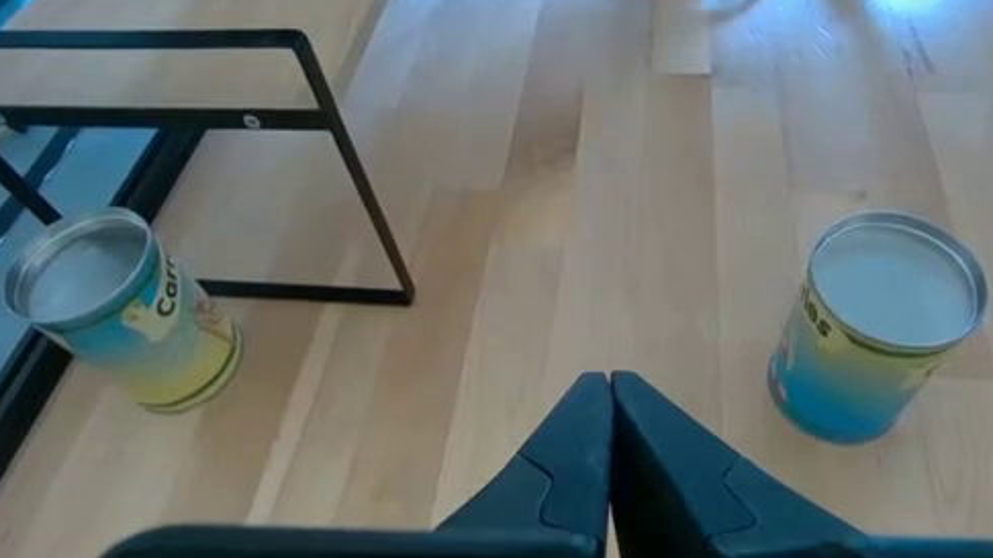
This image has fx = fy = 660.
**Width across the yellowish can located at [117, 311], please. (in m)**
0.06 m.

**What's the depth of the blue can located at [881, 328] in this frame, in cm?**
26 cm.

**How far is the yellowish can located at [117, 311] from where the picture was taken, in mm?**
301 mm.

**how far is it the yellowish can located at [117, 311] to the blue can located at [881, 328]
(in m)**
0.33 m.

